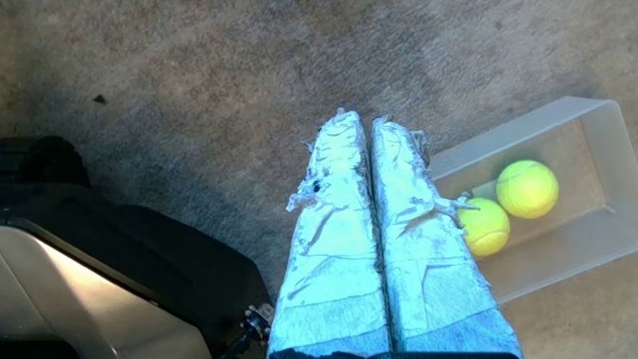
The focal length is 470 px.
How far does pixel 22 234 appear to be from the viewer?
1.065ft

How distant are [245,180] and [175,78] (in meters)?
0.143

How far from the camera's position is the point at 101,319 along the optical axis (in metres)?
0.351

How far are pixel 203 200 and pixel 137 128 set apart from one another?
0.380 feet

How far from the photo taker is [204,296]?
1.306ft

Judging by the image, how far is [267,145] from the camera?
1.814 ft

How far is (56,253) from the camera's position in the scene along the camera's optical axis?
330mm

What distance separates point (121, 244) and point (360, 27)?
0.319 meters

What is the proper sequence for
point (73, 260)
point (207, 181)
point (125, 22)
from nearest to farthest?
point (73, 260) → point (125, 22) → point (207, 181)

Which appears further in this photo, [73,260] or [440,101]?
[440,101]

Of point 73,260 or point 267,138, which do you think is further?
point 267,138

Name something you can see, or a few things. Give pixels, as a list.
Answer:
- clear box [618, 138]

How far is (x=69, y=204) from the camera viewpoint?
0.368m

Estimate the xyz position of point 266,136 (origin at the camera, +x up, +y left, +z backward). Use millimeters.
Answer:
(51, 61, -549)

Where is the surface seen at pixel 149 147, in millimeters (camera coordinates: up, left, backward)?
(38, 201, -559)

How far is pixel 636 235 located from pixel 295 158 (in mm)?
395

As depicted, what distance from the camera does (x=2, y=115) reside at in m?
0.551

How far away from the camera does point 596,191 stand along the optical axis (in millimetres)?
565
